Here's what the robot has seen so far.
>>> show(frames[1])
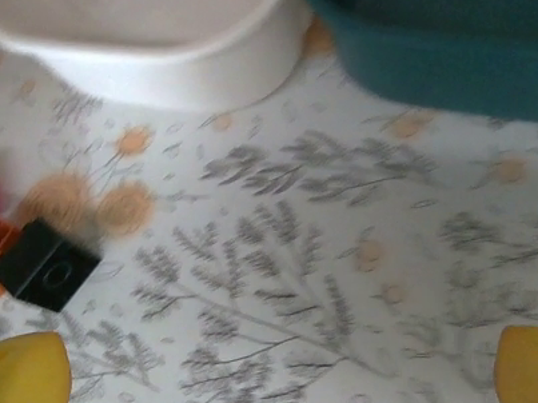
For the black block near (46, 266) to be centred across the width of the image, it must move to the right.
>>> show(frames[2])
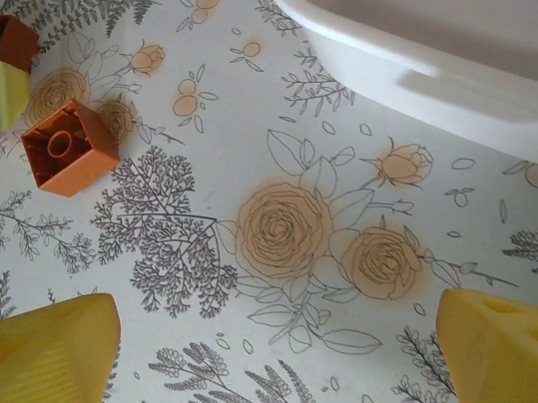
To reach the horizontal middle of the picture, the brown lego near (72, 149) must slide right.
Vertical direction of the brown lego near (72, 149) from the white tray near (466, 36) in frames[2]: down
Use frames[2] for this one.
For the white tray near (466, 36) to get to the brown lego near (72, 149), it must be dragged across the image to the left.
